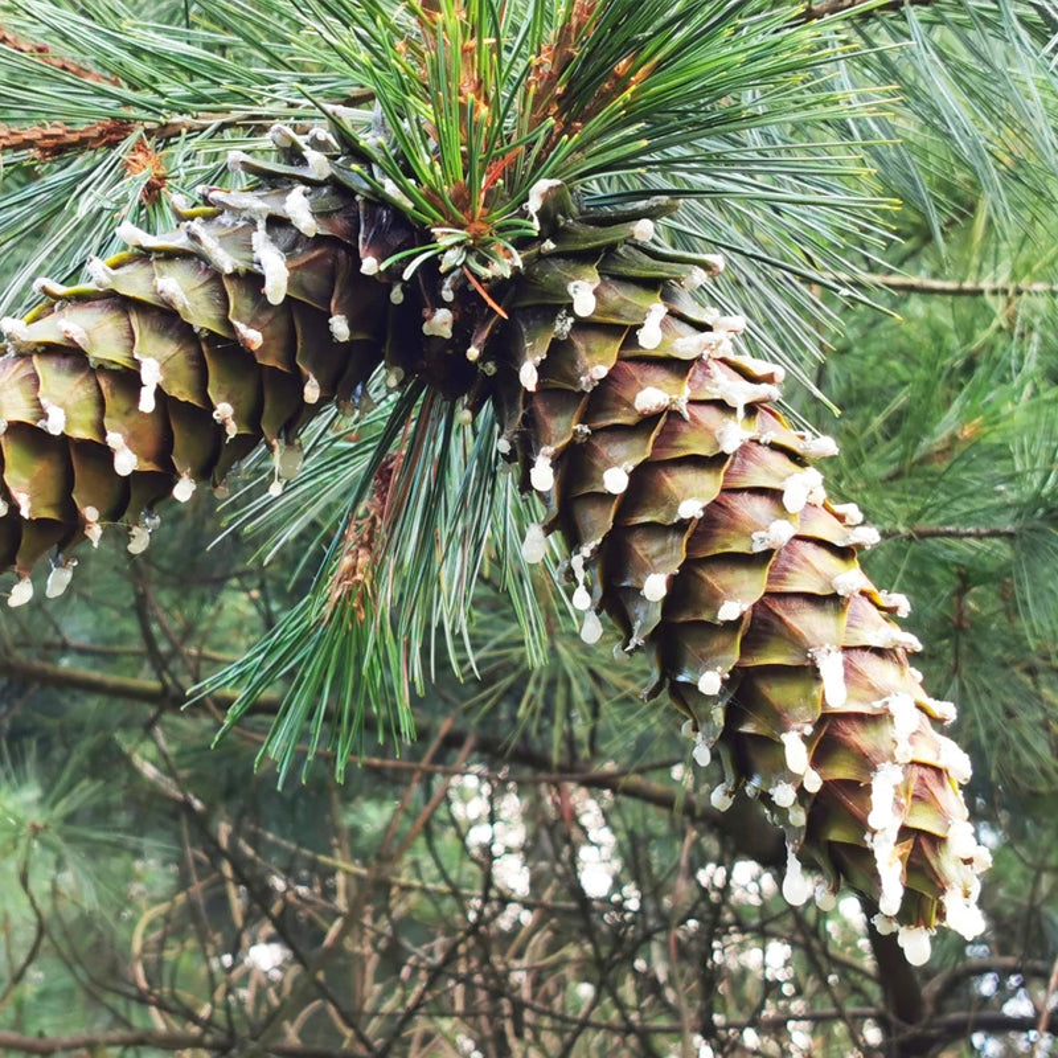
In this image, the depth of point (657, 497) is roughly 35 cm.
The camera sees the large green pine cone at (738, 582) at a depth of 34 cm.
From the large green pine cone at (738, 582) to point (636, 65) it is 11 cm.
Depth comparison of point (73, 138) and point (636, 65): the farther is point (73, 138).
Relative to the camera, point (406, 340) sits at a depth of 38 cm.
